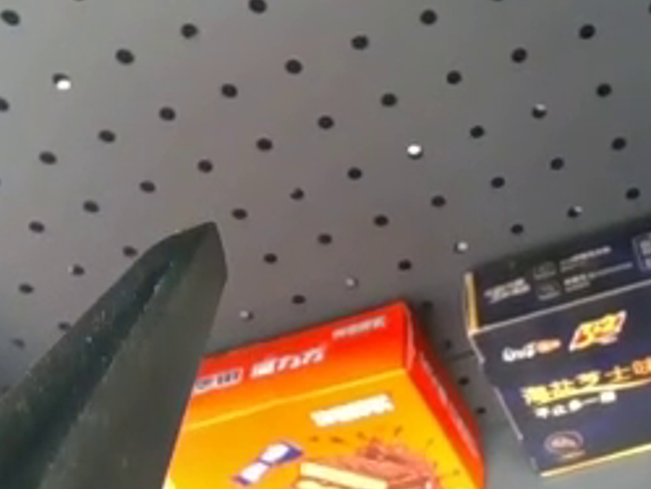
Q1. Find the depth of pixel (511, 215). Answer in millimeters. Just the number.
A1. 343

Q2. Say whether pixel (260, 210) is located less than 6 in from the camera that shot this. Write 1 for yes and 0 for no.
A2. 0

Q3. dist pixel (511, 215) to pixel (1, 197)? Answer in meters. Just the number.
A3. 0.197

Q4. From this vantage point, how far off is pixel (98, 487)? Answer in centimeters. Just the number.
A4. 9.1

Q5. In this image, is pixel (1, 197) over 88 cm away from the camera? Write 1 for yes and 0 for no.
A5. 0

